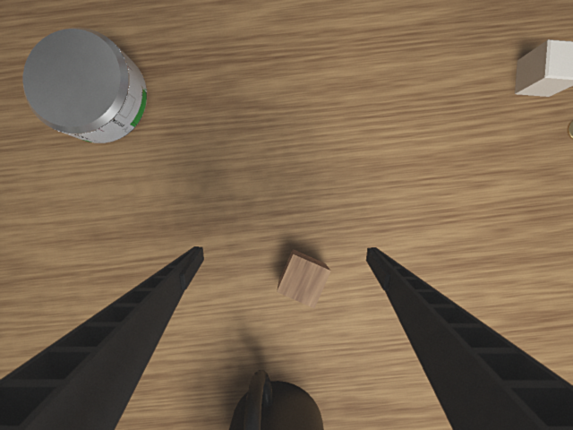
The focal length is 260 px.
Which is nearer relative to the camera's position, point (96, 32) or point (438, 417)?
point (96, 32)

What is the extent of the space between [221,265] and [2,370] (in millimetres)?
222

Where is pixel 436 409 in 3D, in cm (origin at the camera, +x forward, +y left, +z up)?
(23.1, -13.3, -17.3)

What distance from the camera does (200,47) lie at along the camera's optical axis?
0.24 metres

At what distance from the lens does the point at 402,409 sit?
0.761ft

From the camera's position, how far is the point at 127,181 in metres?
0.24

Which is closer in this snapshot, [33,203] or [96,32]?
[96,32]

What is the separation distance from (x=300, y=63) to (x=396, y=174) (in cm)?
13.3

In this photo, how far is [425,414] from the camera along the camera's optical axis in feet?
0.76

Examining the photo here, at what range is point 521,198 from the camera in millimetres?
232

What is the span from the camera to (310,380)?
233 mm

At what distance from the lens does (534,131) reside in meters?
0.23

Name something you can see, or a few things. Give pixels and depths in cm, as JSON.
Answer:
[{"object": "can", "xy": [84, 86], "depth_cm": 20.3}, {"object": "block", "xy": [303, 279], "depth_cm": 20.2}]

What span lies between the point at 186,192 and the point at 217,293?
96mm

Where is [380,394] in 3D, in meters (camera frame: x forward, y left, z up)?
(0.232, -0.084, -0.160)

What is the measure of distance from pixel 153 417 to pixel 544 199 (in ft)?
1.32

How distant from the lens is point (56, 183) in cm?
23.8
